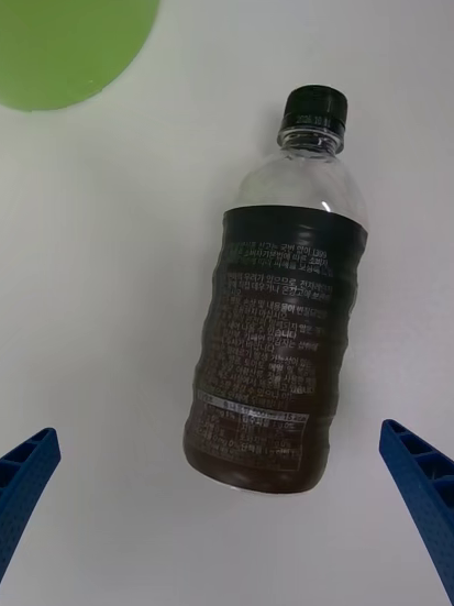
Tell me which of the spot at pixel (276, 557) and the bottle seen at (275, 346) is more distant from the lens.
That's the spot at pixel (276, 557).
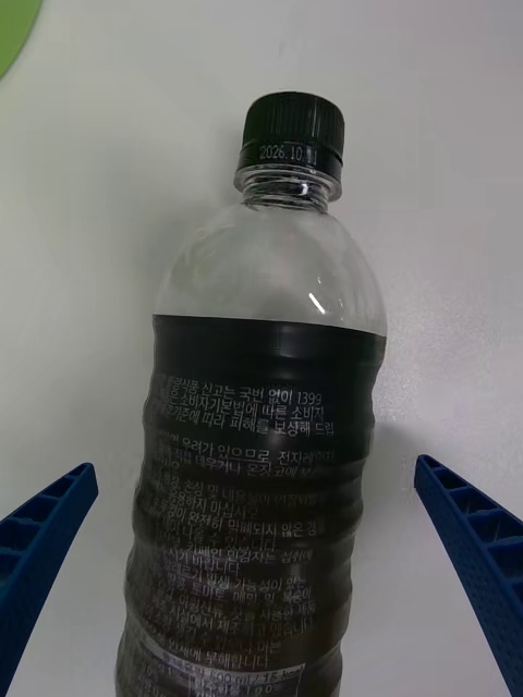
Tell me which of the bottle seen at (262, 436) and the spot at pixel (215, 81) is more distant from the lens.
That's the spot at pixel (215, 81).
